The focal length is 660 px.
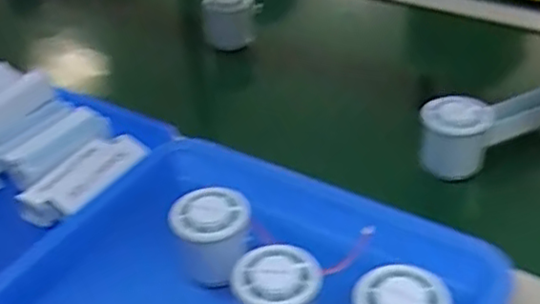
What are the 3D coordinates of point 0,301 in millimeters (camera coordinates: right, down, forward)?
(-204, 113, 485)

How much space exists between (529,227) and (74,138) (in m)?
0.444

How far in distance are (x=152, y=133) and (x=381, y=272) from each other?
0.921 ft

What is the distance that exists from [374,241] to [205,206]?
12.9 cm

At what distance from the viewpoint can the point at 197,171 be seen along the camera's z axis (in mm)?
592

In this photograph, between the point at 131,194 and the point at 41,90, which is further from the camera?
the point at 41,90

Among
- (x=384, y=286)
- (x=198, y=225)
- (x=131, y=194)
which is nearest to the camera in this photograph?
(x=384, y=286)

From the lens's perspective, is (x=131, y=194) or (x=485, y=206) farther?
(x=485, y=206)

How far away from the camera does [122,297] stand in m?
0.550

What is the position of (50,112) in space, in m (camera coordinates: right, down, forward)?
(-0.228, -0.041, 0.669)

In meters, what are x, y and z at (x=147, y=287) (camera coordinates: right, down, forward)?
(-0.106, 0.118, 0.561)

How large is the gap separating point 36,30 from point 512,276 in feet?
3.183

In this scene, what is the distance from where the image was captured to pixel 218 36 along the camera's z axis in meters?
0.827

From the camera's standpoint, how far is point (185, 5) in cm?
115.0

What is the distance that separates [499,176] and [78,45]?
96.3cm

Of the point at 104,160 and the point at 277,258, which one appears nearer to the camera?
the point at 277,258

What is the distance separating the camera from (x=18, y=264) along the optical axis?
505 millimetres

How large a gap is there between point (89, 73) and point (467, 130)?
3.385 ft

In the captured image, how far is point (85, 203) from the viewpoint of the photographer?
22.27 inches

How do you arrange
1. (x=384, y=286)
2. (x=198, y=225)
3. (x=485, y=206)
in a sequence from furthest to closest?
(x=485, y=206)
(x=198, y=225)
(x=384, y=286)

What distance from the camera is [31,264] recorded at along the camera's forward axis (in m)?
0.508

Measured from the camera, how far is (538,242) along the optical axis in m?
0.629

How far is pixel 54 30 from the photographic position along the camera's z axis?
1234 mm
